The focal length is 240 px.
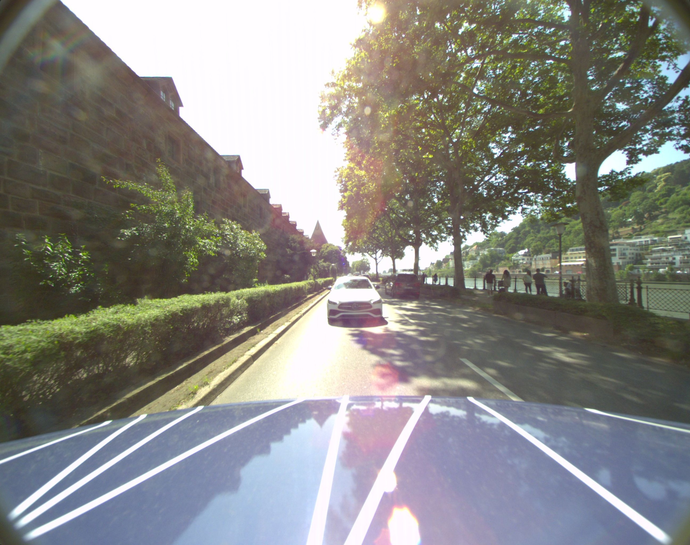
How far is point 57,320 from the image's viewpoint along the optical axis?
541 cm

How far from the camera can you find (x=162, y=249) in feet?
26.7

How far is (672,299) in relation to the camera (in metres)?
7.58

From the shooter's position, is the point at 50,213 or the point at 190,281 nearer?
the point at 50,213

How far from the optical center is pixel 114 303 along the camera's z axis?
618cm

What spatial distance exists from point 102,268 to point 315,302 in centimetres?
840

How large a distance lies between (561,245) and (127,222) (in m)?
17.8

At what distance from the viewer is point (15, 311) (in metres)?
5.10

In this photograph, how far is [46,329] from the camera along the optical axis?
249 inches

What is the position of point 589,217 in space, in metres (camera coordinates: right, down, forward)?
(7.90, -1.86, 7.87)

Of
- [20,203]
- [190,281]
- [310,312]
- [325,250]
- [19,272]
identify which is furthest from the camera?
[325,250]

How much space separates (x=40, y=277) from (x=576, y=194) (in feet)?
48.9

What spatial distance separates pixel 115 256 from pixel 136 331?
238 inches

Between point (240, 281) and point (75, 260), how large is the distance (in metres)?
7.82

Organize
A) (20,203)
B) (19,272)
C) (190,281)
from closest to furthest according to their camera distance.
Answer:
(19,272)
(20,203)
(190,281)

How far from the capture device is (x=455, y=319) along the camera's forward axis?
879 centimetres

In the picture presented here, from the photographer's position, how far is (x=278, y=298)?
8.33 metres

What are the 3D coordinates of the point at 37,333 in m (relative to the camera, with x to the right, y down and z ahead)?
(-6.80, 1.27, 5.33)

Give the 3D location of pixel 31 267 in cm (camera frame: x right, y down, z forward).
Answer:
(-659, -15, 507)

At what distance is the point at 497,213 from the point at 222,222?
81.6 ft

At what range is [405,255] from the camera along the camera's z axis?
7269 cm

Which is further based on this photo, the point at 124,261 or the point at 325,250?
the point at 325,250

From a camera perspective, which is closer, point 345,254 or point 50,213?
point 50,213
